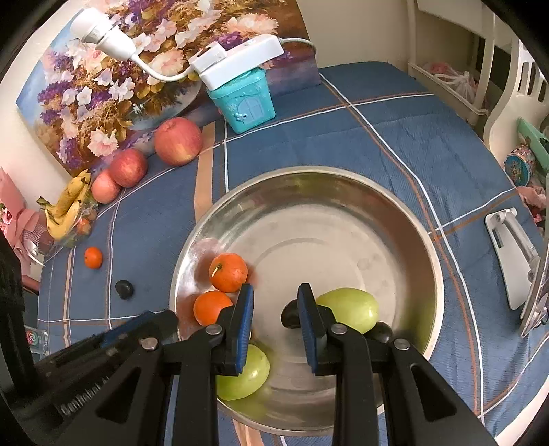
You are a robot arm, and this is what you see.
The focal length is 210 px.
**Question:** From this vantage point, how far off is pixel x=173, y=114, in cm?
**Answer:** Roughly 29.7 cm.

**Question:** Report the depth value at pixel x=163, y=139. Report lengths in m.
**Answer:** The camera is 0.249 m from pixel x=163, y=139.

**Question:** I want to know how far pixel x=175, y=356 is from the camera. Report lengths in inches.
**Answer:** Somewhere near 2.5 in.

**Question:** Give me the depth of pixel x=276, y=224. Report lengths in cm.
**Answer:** Around 20.6 cm.

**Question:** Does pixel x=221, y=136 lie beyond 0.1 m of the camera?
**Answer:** Yes

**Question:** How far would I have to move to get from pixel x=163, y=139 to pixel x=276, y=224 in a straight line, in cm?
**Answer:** Straight line: 21.0 cm.

